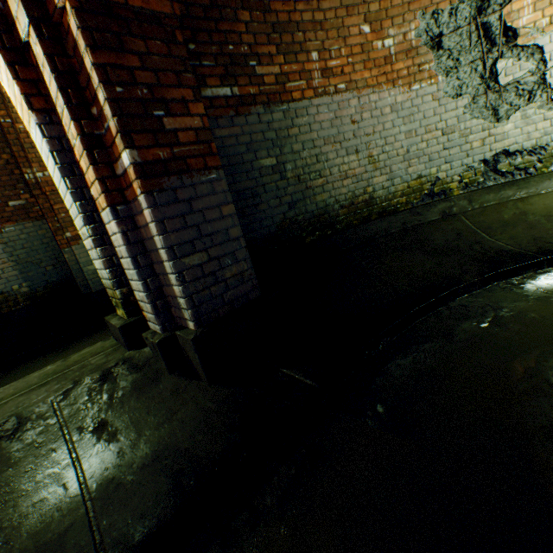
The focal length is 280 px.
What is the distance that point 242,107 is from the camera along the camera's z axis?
2.96 metres

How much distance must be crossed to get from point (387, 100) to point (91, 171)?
11.8 feet

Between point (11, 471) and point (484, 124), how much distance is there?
5.69 m

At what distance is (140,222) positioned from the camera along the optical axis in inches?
80.6

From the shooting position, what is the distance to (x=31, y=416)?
5.86 feet

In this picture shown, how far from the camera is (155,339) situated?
6.92ft

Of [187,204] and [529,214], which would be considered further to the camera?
[529,214]

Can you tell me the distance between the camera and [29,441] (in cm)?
168

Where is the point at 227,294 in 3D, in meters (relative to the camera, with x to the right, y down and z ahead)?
(-0.39, 0.14, 2.22)

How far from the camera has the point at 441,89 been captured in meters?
3.63

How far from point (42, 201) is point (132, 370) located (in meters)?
5.38

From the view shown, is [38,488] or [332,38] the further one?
[332,38]

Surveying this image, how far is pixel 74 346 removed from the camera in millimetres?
4508

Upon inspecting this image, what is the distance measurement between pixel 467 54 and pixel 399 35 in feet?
2.96

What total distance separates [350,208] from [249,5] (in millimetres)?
2442

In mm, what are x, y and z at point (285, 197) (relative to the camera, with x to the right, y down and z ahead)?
(110, -960, 3357)

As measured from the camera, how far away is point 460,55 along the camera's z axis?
3492mm

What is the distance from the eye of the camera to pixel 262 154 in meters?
3.14

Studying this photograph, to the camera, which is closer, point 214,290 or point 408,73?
point 214,290

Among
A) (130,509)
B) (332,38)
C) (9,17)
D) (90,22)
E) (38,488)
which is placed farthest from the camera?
(332,38)

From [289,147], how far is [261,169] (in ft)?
1.61

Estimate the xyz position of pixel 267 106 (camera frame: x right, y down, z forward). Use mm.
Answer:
(-102, -1913, 3115)

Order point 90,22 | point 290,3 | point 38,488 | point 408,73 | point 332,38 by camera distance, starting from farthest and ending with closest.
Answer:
point 408,73
point 332,38
point 290,3
point 90,22
point 38,488
